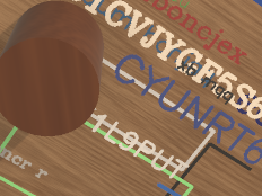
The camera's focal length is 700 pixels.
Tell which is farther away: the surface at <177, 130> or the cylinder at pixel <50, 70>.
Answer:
the surface at <177, 130>
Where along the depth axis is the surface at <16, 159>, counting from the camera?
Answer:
34.0 centimetres
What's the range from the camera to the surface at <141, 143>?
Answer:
33.7 centimetres
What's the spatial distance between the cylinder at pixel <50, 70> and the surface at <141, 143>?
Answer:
8.5 centimetres
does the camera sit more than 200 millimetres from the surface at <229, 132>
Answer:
yes
